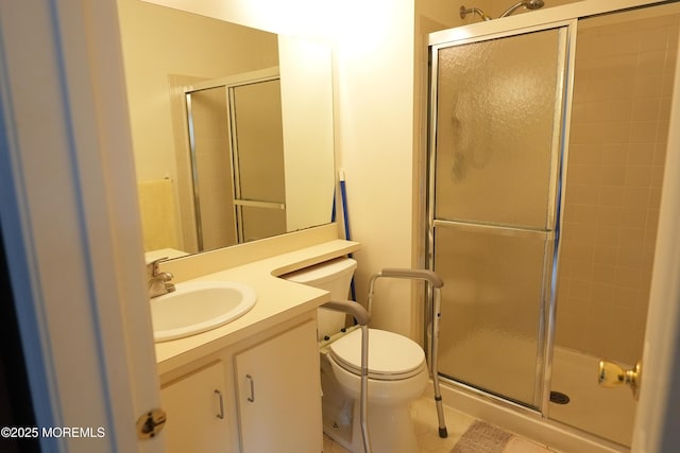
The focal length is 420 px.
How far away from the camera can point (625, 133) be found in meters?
2.28

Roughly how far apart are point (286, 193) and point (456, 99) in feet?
3.14

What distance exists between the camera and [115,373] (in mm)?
508

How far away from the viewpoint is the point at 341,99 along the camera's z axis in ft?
7.39

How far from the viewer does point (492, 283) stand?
2.08m

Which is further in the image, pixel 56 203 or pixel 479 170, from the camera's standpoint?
pixel 479 170

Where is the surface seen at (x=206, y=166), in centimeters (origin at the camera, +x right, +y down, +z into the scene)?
(-57, -26, 179)

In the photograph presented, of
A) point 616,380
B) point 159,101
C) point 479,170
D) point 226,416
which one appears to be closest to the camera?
point 616,380

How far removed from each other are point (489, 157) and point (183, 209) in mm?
1398

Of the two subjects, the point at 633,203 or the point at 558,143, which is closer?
the point at 558,143

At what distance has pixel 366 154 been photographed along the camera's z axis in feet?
7.22

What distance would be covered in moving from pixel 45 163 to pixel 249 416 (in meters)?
1.14

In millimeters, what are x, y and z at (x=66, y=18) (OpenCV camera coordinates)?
(-282, -214, 429)

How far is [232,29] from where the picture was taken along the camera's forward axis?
5.90 ft

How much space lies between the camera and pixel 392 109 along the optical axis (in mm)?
2062

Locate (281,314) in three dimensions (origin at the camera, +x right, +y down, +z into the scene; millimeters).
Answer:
(-192, 287, 1356)

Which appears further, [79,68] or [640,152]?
[640,152]

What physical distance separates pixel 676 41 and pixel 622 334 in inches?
62.4

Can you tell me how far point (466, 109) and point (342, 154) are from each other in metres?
0.69

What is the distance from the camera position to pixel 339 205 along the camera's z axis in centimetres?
233

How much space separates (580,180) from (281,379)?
6.78 ft

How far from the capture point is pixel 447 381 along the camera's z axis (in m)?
2.25

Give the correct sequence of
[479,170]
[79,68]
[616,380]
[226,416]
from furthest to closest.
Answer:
1. [479,170]
2. [226,416]
3. [616,380]
4. [79,68]
